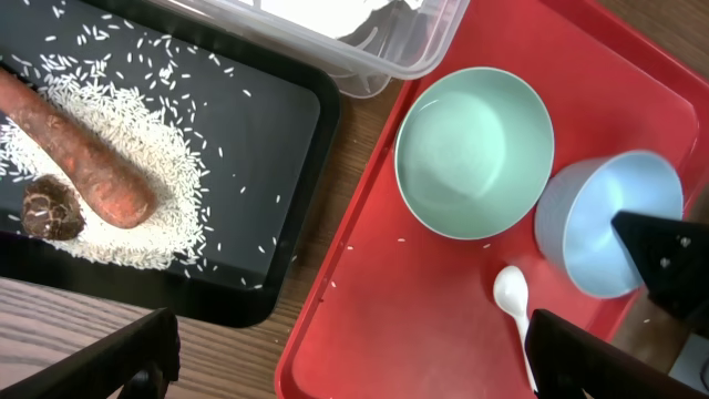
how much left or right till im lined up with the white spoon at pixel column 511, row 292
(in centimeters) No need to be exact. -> Estimate: 14 cm to the right.
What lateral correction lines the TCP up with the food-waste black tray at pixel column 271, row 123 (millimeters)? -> Approximately 61 mm to the left.
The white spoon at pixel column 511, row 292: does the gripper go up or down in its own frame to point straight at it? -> You'd move down.
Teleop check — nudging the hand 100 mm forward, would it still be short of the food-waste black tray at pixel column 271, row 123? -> Yes
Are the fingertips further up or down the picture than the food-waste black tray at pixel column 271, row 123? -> In the picture, the fingertips appear further down.
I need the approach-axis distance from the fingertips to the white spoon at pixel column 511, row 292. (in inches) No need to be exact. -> About 7 in.
